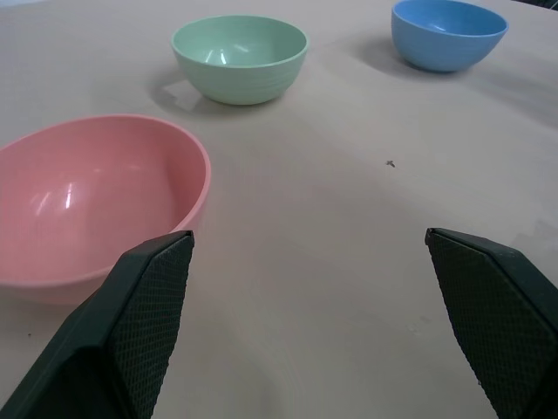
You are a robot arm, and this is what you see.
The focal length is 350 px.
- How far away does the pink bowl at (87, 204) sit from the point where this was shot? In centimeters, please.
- roughly 24 cm
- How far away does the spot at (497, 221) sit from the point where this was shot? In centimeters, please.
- roughly 24 cm
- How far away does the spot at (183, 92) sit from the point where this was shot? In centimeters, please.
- roughly 35 cm
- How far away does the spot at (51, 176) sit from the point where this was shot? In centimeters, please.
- roughly 23 cm
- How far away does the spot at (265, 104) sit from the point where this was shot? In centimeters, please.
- roughly 33 cm
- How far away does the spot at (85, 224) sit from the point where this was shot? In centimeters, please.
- roughly 22 cm
